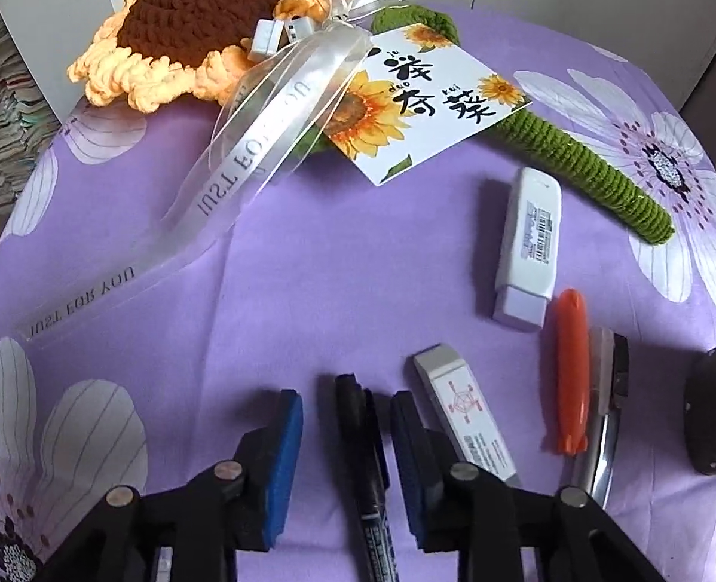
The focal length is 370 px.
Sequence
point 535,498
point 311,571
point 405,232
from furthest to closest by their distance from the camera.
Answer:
point 405,232 > point 311,571 > point 535,498

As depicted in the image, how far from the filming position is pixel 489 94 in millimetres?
161

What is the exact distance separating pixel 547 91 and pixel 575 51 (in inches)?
5.38

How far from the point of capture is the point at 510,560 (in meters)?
0.048

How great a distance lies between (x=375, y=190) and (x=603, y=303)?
0.122 m

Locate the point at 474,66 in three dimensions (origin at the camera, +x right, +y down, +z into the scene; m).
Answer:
(0.064, -0.125, 0.168)

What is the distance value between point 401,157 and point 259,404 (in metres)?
0.111

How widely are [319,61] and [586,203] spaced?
0.509ft

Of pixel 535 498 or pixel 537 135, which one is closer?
pixel 535 498

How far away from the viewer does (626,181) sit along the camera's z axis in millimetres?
154

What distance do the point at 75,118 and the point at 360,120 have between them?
23.4 centimetres

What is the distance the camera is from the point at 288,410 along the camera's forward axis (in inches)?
4.08

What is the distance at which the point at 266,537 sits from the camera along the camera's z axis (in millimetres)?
63

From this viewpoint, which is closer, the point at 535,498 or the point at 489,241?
the point at 535,498

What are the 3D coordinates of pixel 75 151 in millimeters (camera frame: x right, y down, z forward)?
(-195, -100, 185)

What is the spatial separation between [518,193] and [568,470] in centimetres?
11.9

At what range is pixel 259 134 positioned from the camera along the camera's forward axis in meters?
0.125

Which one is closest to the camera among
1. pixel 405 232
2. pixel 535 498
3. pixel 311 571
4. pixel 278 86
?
pixel 535 498

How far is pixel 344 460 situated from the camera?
0.381ft

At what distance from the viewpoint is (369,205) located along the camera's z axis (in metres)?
0.162

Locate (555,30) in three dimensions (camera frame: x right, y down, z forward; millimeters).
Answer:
(334, -446, 436)

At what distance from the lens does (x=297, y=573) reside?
98 millimetres

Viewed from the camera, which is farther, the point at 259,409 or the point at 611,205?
the point at 611,205
